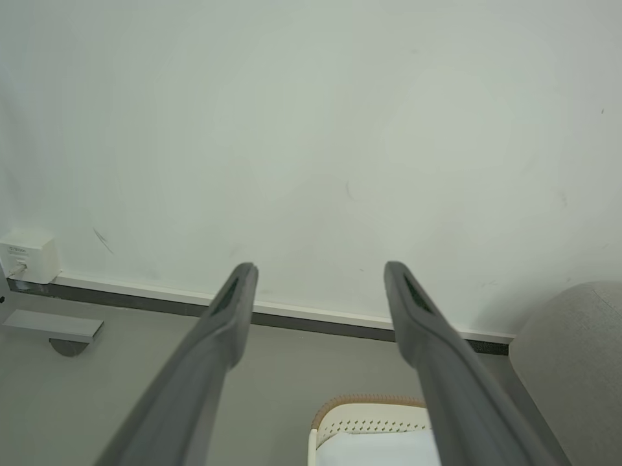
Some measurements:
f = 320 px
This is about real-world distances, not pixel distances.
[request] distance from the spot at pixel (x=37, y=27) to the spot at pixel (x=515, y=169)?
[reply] The distance is about 846mm.
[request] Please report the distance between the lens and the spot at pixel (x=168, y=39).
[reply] Roughly 493mm from the viewpoint.
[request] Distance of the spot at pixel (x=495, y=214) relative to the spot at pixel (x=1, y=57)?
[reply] It's about 925mm.
